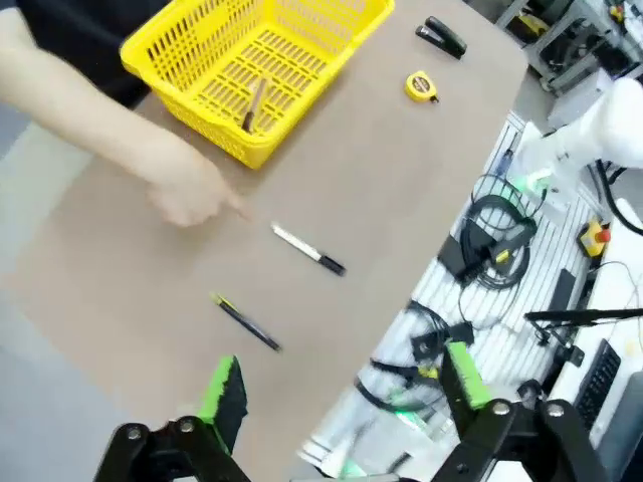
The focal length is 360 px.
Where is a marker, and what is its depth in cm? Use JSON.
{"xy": [325, 260], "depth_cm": 57.5}
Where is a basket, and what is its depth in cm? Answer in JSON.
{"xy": [202, 54], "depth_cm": 54.3}
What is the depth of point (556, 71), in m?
1.844
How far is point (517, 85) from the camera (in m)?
0.747
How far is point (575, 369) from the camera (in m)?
0.739
